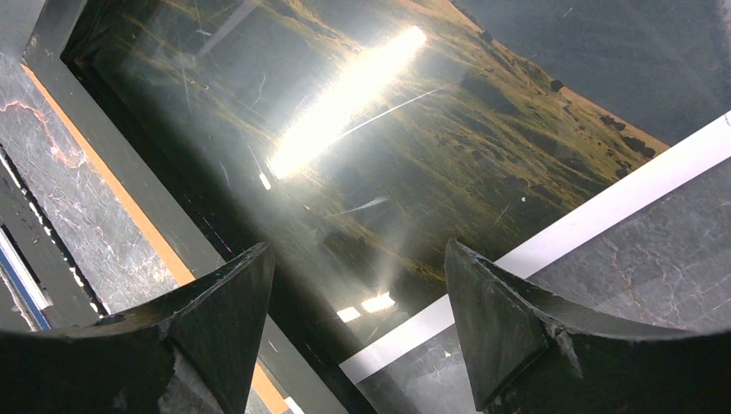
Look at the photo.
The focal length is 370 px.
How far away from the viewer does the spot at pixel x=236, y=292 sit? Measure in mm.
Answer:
About 105 mm from the camera.
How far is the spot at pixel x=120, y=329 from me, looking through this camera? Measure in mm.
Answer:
Its depth is about 64 mm.
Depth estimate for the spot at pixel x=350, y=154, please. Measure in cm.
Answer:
Looks like 16.1 cm.
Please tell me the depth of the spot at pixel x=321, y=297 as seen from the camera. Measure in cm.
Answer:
Maybe 18.1 cm.
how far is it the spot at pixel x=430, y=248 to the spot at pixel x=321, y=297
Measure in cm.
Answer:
Looks like 5.9 cm.
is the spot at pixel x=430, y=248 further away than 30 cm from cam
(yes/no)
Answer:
no
